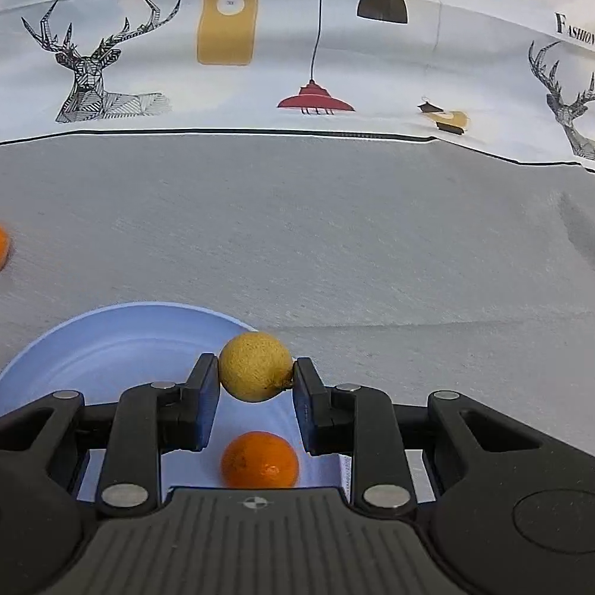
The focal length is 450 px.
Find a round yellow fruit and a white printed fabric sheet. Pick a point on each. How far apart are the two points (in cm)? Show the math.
Round yellow fruit: pixel (255, 367), depth ≈ 13.6 cm
White printed fabric sheet: pixel (261, 41), depth ≈ 44.0 cm
Difference in the image plane ≈ 27.1 cm
Depth difference = 44.0 - 13.6 = 30.4 cm
Straight-line distance = √(difference in the image plane² + depth difference²) = √(27.1² + 30.4²) = 40.7 cm
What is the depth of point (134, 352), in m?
0.254
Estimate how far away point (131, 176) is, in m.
0.362
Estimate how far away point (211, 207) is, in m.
0.344
